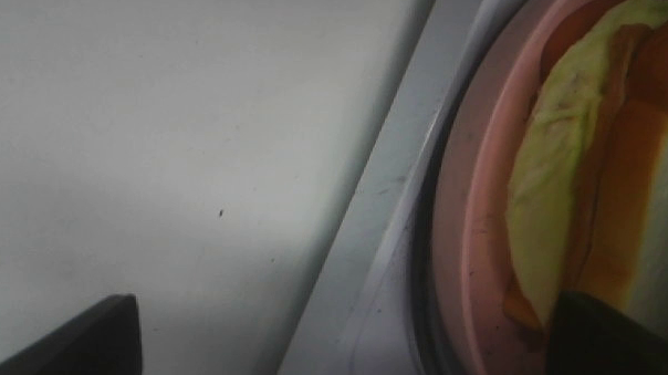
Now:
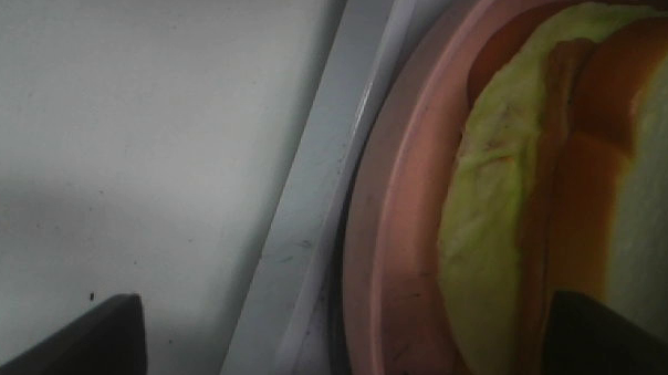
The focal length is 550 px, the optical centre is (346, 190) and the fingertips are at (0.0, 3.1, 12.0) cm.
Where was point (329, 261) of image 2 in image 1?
[417, 195]
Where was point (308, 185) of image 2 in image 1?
[402, 132]
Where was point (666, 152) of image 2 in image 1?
out of view
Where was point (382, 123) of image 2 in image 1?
[479, 78]
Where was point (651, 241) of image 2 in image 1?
out of view
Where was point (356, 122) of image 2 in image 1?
[450, 81]
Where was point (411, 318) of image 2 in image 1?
[478, 249]
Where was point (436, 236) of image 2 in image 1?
[508, 178]
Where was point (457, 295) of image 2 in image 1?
[518, 231]
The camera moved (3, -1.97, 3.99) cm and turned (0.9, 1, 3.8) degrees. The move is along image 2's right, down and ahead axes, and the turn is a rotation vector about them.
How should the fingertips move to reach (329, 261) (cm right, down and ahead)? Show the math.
In image 1: (417, 195)
Lens distortion: small
With the camera's turn undone = (417, 195) rotated by (-0.9, -1, -3.8) degrees = (408, 199)
Parallax in x = 408 - 329 = 79 px
Pixels from centre = 408 - 346 = 62 px
Depth = (focal length * move right - pixels from centre * move ahead) / parallax = (550 * 3 - 62 * 3.99) / 79 = (1650 - 247.38) / 79 = 1402.62 / 79 = 17.8 cm
Right of the camera = (x - centre x) * depth / focal length = (329 - 346) * 17.8 / 550 = -0.6 cm
Down from the camera = (y - centre y) * depth / focal length = (261 - 190) * 17.8 / 550 = 2.3 cm
From the fingertips = (right, down, depth) - fingertips = (-0.6, 2.3, 17.8) - (0.0, 3.1, 12.0) = (-0.6, -0.8, 5.8) cm
Between the fingers? no
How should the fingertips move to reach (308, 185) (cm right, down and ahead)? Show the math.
In image 1: (402, 132)
Lens distortion: small
With the camera's turn undone = (402, 132) rotated by (-0.9, -1, -3.8) degrees = (389, 138)
Parallax in x = 389 - 308 = 81 px
Pixels from centre = 389 - 346 = 43 px
Depth = (focal length * move right - pixels from centre * move ahead) / parallax = (550 * 3 - 43 * 3.99) / 81 = (1650 - 171.57) / 81 = 1478.43 / 81 = 18.3 cm
Right of the camera = (x - centre x) * depth / focal length = (308 - 346) * 18.3 / 550 = -1.3 cm
Down from the camera = (y - centre y) * depth / focal length = (185 - 190) * 18.3 / 550 = -0.2 cm
From the fingertips = (right, down, depth) - fingertips = (-1.3, -0.2, 18.3) - (0.0, 3.1, 12.0) = (-1.3, -3.3, 6.3) cm
Between the fingers? no
